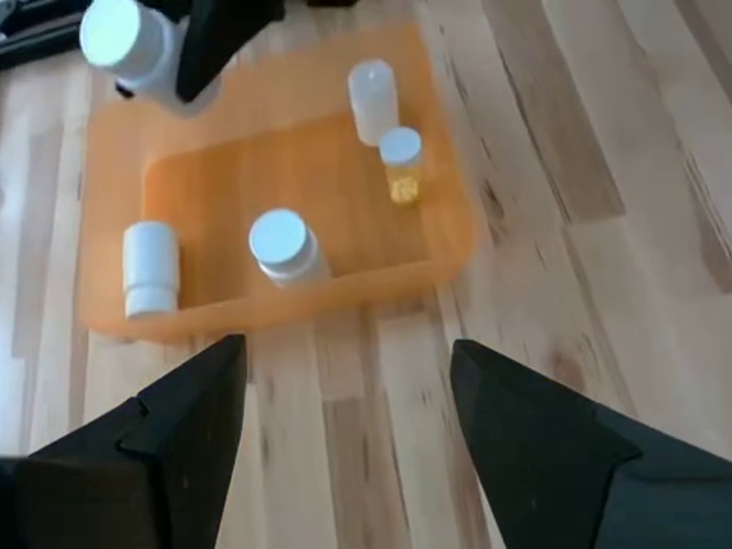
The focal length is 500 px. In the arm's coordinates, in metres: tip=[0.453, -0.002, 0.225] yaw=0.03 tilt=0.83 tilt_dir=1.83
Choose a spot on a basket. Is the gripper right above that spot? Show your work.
Basket: at (278, 305)
Spot straight below the gripper: (420, 462)
Error right in the image ≈ -0.080 m
Error up in the image ≈ 0.096 m
Image right, in the arm's axes = (cos(yaw), sin(yaw)) = (cos(0.03), sin(0.03)) = (1.000, 0.030)
Image up, in the arm's axes = (-sin(yaw), cos(yaw)) = (-0.030, 1.000)
Move = error right · image right + error up · image up = -0.080 · (1.000, 0.030) + 0.096 · (-0.030, 1.000) = (-0.083, 0.094) m
Target = tip + move = (0.453, -0.002) + (-0.083, 0.094) = (0.370, 0.092) m
Distance to move = √((-0.083)² + 0.094²) = 0.125 m
Lined up (within 0.02 m)? 0.125 ≥ 0.02, so no
